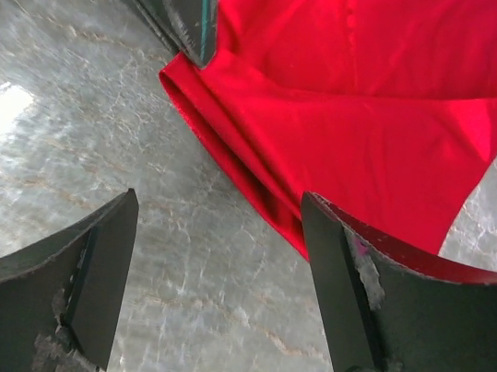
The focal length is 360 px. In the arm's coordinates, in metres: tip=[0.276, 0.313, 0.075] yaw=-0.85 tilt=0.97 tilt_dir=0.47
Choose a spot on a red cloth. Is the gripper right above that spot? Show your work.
Red cloth: pixel (359, 86)
Where the gripper would land: (182, 195)
Offset right in the image ≈ 0.121 m
Offset up in the image ≈ 0.072 m
Image right, in the arm's axes = (cos(yaw), sin(yaw)) = (cos(-0.85), sin(-0.85)) = (0.660, -0.751)
Image up, in the arm's axes = (-sin(yaw), cos(yaw)) = (0.751, 0.660)
Move = offset right × image right + offset up × image up = 0.121 × (0.660, -0.751) + 0.072 × (0.751, 0.660) = (0.134, -0.043) m
Target = tip + move = (0.276, 0.313) + (0.134, -0.043) = (0.410, 0.270) m
Distance to move = √(0.134² + (-0.043)²) = 0.141 m
Lined up (within 0.02 m)? 0.141 ≥ 0.02, so no
